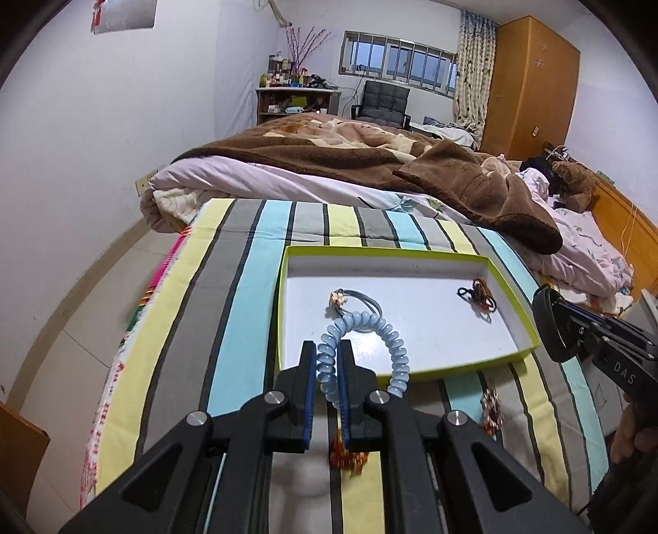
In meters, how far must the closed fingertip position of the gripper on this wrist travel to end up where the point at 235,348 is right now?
0.115

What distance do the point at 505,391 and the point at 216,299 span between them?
1.049ft

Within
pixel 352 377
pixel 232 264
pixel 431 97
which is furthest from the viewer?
pixel 431 97

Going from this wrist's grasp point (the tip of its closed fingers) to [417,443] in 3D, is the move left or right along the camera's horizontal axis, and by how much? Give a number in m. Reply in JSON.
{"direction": "right", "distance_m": 0.024}

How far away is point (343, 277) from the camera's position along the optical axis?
28.8 cm

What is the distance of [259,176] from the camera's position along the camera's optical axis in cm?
54.4

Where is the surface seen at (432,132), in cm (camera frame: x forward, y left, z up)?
(188.6, -99.9, 139.7)

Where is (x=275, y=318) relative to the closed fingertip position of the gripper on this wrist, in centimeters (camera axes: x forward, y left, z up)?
(10.9, 4.7, 0.0)

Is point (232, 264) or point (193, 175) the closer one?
point (232, 264)

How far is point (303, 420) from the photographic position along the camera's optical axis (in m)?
0.069

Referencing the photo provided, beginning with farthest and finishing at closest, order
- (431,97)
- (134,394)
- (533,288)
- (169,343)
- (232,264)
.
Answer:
(431,97) > (533,288) > (232,264) > (169,343) > (134,394)

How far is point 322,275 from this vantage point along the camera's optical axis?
0.943ft

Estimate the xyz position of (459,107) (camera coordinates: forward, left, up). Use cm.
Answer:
(177.3, -132.2, 172.7)

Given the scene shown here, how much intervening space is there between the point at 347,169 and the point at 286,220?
42.9cm

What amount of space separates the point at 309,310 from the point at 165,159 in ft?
4.851

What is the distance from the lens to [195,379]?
182 mm

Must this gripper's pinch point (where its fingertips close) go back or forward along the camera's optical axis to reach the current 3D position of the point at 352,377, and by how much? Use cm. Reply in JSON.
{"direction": "back", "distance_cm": 4.0}

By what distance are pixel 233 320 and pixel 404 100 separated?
101.01 inches

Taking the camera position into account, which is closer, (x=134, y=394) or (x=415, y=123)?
(x=134, y=394)

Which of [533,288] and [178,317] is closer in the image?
[178,317]

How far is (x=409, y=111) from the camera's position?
2.023 m

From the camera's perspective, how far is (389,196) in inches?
21.60

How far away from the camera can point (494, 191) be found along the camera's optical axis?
54.8 centimetres

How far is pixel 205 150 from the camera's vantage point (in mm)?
573

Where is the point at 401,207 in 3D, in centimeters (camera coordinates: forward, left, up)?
(54.5, -17.6, 17.4)

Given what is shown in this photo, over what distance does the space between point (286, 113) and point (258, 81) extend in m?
0.450

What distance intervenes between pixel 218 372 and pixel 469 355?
0.796 ft
